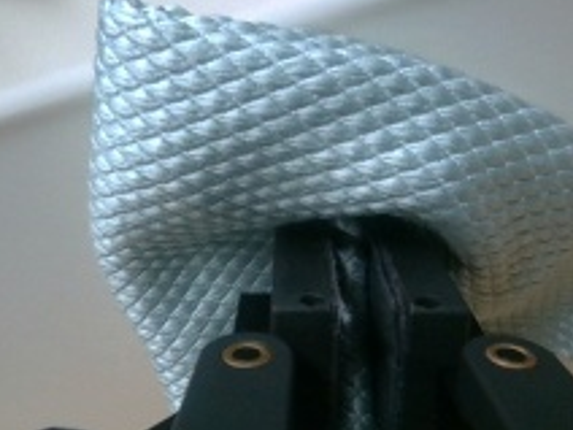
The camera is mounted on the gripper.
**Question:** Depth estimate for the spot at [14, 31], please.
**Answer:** I'd say 25.2 cm.

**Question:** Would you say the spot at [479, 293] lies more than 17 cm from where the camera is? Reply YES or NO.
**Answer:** NO

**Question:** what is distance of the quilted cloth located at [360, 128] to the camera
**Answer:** I'd estimate 8.6 cm.

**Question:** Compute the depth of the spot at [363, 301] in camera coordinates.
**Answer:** 9.4 cm, roughly.

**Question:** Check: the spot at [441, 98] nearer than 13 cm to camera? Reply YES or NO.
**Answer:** YES

